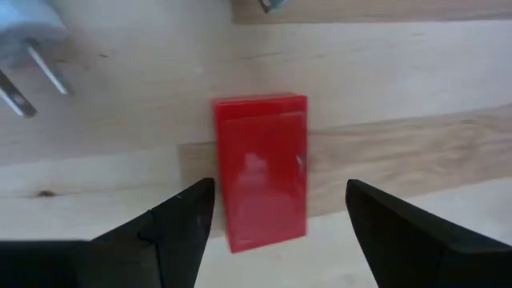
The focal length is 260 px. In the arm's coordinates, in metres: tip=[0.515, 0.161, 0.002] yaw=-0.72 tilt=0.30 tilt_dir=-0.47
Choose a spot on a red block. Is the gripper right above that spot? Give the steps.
Red block: pixel (262, 170)
Where the gripper would land: (281, 190)
Offset right in the image ≈ -0.011 m
Offset up in the image ≈ 0.013 m
Image right, in the arm's axes = (cos(yaw), sin(yaw)) = (cos(-0.72), sin(-0.72)) = (0.752, -0.659)
Image up, in the arm's axes = (-sin(yaw), cos(yaw)) = (0.659, 0.752)
Move = offset right × image right + offset up × image up = -0.011 × (0.752, -0.659) + 0.013 × (0.659, 0.752) = (0.000, 0.017) m
Goal = tip + move = (0.515, 0.161) + (0.000, 0.017) = (0.515, 0.178) m
Length of the move = √(0.000² + 0.017²) = 0.017 m
Lined up (within 0.02 m)? 0.017 < 0.02, so yes
